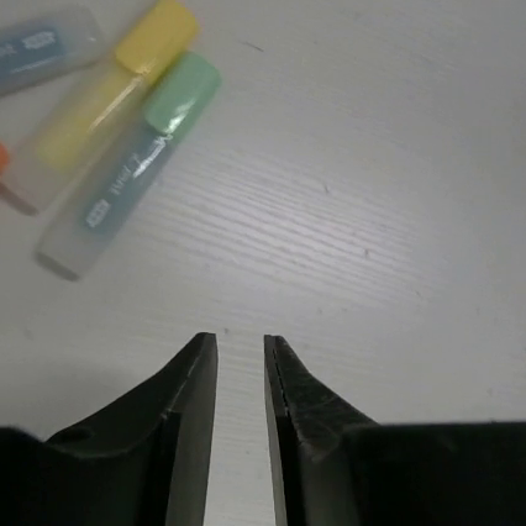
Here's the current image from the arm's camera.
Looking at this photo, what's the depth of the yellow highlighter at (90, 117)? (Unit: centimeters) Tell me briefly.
The range from the camera to the yellow highlighter at (90, 117) is 21.2 centimeters.

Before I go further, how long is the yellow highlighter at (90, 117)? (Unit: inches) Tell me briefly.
The overall length of the yellow highlighter at (90, 117) works out to 4.6 inches.

